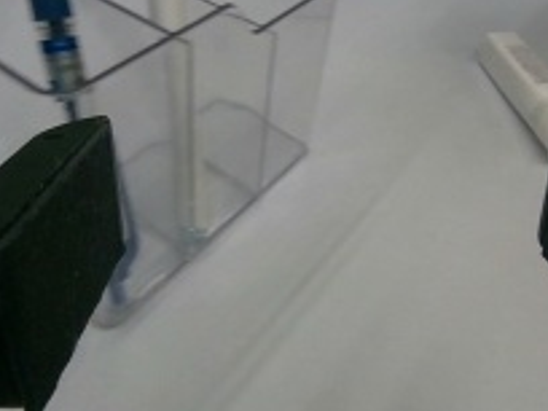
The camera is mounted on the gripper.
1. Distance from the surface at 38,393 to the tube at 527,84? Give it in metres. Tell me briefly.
They're about 0.278 metres apart.
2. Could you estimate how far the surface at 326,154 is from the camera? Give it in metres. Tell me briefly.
It's 0.275 metres away.
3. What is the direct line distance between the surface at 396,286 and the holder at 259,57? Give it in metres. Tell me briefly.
I get 0.102 metres.
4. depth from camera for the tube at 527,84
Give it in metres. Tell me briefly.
Roughly 0.290 metres from the viewpoint.
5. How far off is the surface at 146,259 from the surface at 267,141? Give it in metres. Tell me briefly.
I get 0.066 metres.
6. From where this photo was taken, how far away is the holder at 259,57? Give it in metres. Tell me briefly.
The holder at 259,57 sits about 0.189 metres away.
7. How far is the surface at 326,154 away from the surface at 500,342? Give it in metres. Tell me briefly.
That's roughly 0.113 metres.
